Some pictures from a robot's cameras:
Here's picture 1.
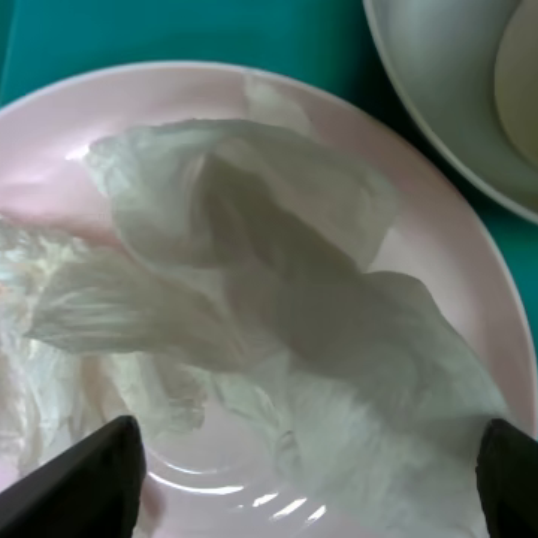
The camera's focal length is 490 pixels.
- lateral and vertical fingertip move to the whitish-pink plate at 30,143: Left: 2.9 inches, then up: 1.9 inches.
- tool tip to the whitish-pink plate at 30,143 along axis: 2.3 inches.
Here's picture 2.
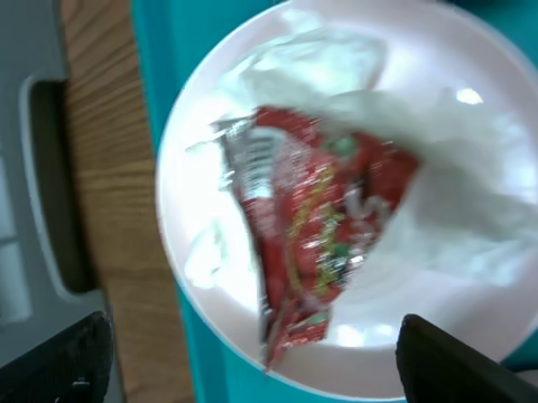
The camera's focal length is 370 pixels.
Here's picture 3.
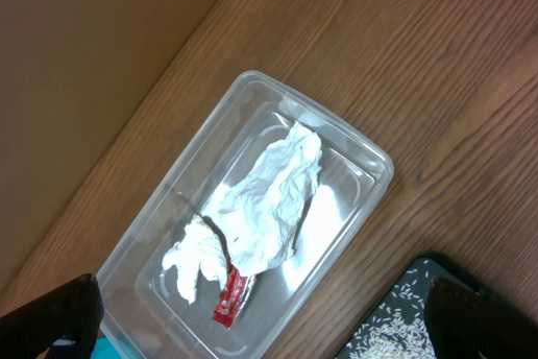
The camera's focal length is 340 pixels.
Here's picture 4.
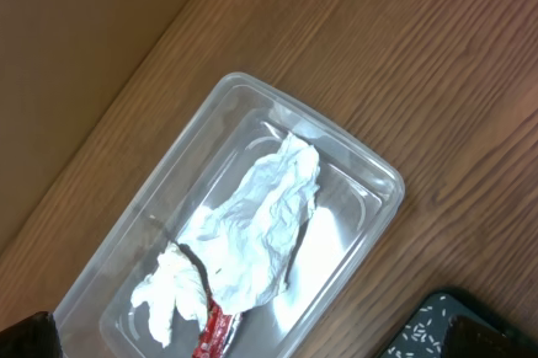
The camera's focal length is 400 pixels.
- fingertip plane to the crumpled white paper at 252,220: 10.2 inches.
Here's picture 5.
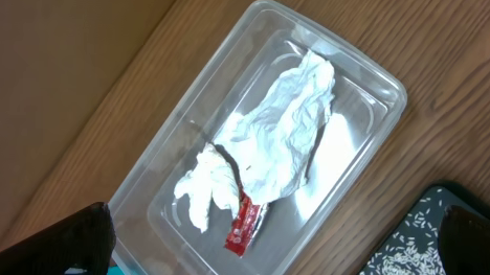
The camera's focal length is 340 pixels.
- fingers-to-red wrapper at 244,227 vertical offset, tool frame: Down: 8.8 inches.
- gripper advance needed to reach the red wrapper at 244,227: 8.6 inches.
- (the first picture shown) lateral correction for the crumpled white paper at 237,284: Left.
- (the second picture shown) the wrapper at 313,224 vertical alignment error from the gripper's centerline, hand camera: Up: 0.5 inches.
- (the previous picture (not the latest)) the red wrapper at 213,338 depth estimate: 15.2 inches.
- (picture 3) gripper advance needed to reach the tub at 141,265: 11.0 inches.
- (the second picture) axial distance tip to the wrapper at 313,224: 1.5 inches.
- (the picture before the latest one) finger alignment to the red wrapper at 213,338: Left: 1.4 inches, then down: 8.7 inches.
